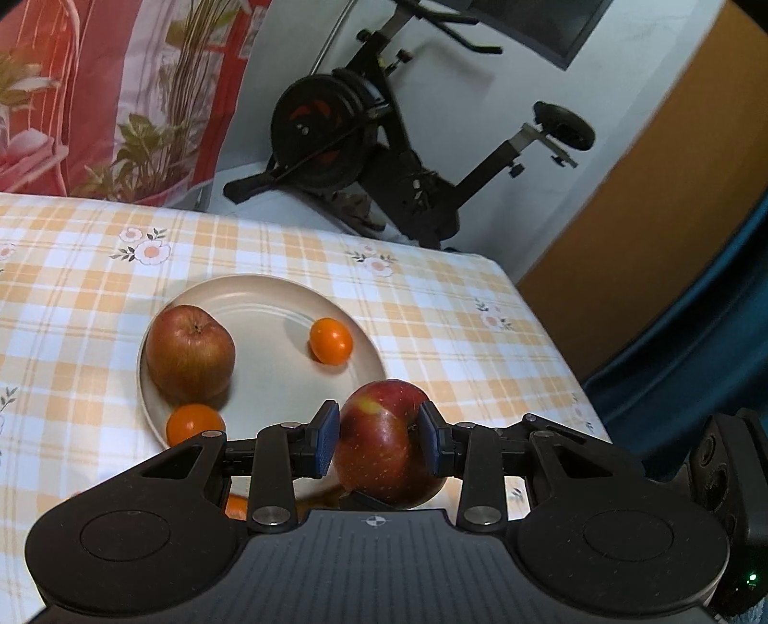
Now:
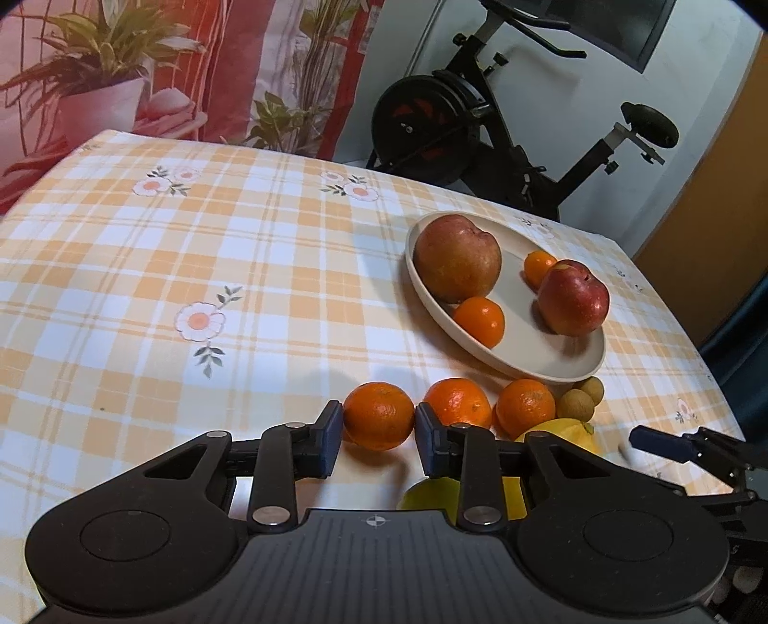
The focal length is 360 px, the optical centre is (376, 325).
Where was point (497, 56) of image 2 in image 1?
[401, 53]
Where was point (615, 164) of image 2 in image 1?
[520, 167]
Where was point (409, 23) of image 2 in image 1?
[319, 18]
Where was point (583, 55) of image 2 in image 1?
[499, 51]
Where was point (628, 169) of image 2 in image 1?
[539, 171]
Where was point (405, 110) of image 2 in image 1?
[303, 110]
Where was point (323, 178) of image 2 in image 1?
[120, 238]
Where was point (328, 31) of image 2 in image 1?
[200, 40]
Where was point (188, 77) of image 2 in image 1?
[44, 114]
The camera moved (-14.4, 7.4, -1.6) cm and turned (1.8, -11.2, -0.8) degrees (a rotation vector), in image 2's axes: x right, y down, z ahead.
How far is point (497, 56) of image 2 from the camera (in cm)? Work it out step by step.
Same point in image 1: (401, 53)
Lens distortion: too large to triangulate
Depth ~ 92.2 cm
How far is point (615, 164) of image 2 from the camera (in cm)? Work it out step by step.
Same point in image 1: (520, 167)
Lens distortion: too large to triangulate
Depth ~ 88.0 cm
